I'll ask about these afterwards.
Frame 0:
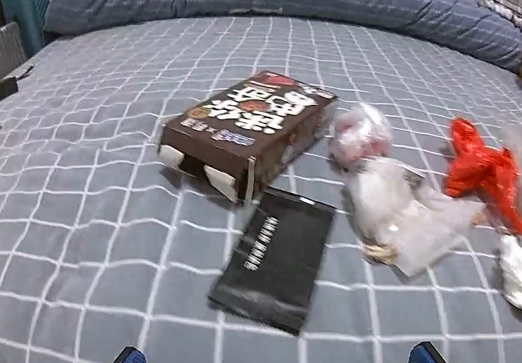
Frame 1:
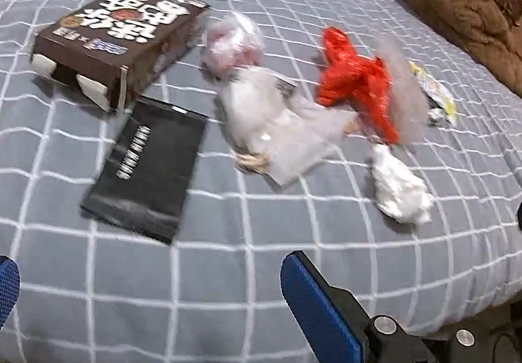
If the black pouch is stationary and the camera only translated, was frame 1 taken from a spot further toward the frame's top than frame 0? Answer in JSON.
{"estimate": "no"}
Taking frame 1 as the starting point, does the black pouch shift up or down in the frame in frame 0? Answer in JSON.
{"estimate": "down"}
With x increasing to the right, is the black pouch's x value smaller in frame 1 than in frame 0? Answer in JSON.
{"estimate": "yes"}
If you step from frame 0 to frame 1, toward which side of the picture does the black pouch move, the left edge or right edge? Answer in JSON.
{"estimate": "left edge"}
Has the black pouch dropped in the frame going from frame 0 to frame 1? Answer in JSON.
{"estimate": "no"}
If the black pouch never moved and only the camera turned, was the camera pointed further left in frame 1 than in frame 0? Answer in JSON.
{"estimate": "no"}
